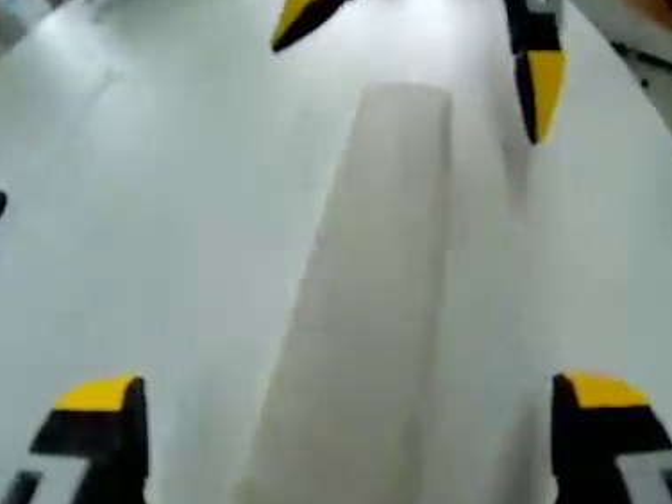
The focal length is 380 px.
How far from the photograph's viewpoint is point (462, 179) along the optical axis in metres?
0.209

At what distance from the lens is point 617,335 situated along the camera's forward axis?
0.481ft

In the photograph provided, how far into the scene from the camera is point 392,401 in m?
0.147

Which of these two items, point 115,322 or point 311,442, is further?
point 115,322

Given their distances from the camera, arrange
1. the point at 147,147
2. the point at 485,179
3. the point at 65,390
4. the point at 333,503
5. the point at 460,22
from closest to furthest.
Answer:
the point at 333,503 < the point at 65,390 < the point at 485,179 < the point at 147,147 < the point at 460,22

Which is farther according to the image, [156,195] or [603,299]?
[156,195]

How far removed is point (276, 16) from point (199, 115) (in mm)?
193

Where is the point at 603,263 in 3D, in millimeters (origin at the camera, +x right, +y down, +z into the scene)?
(147, 10, 169)

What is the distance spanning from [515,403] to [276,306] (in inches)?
4.66

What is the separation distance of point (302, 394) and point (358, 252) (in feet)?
0.244

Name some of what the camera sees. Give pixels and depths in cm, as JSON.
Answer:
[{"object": "white table", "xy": [127, 204], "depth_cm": 22.2}]

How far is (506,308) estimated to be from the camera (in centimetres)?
16.4

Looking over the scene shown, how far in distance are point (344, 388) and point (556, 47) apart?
0.643 ft

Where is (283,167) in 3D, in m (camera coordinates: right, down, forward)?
(-0.033, -0.052, 0.226)

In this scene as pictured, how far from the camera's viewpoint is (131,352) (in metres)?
0.166

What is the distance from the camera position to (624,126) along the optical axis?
8.97 inches

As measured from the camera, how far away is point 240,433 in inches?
5.69

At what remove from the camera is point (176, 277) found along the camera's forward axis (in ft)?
0.620
